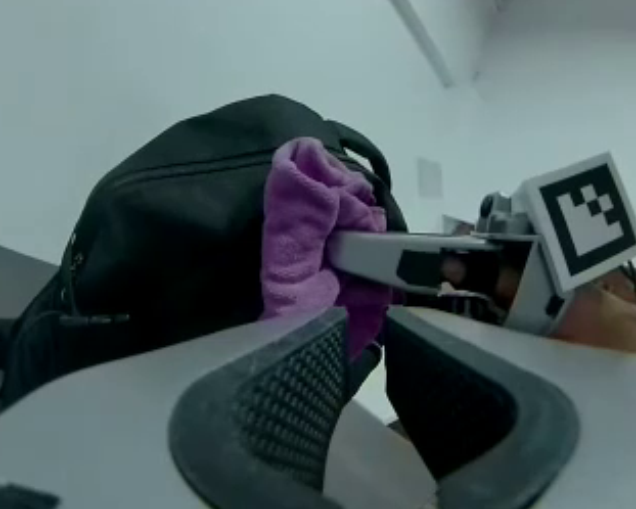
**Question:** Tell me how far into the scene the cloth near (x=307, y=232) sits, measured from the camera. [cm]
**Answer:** About 19.5 centimeters from the camera.

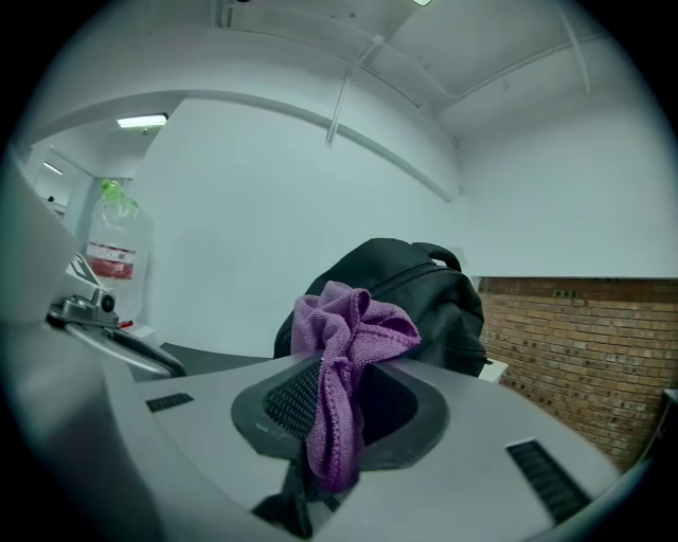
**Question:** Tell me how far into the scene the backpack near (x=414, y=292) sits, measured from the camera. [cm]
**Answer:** About 13.4 centimeters from the camera.

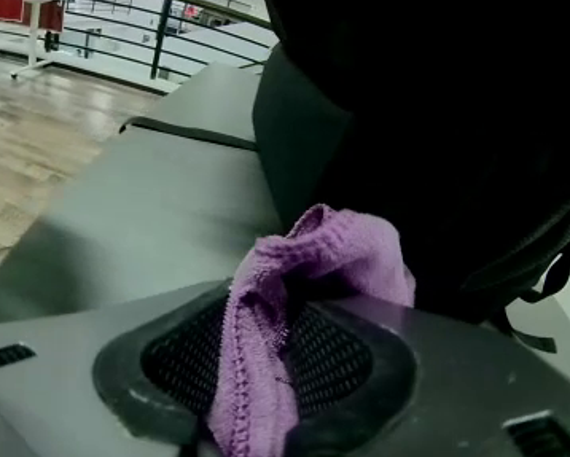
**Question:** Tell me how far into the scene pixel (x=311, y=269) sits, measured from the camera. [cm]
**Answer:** About 9.7 centimeters from the camera.

